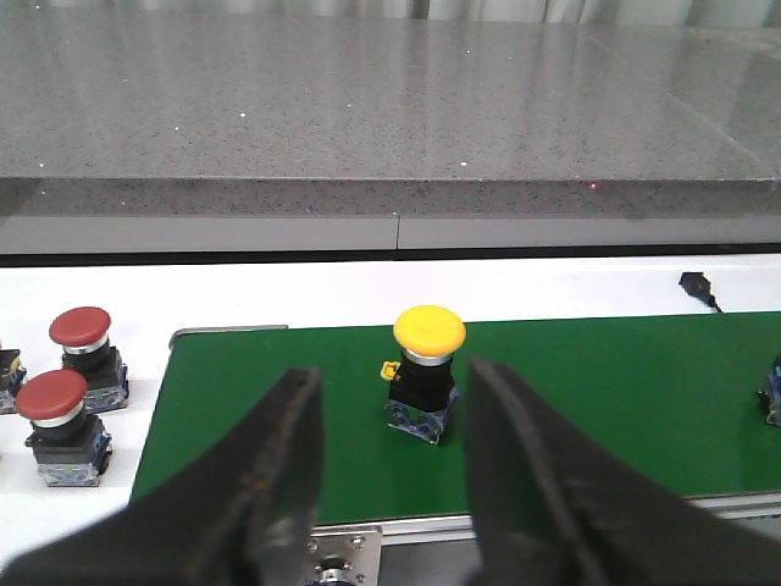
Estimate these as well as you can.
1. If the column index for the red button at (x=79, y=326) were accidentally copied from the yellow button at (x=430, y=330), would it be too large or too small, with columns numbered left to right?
Too large
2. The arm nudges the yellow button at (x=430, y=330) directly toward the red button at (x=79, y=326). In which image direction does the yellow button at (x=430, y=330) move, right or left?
Left
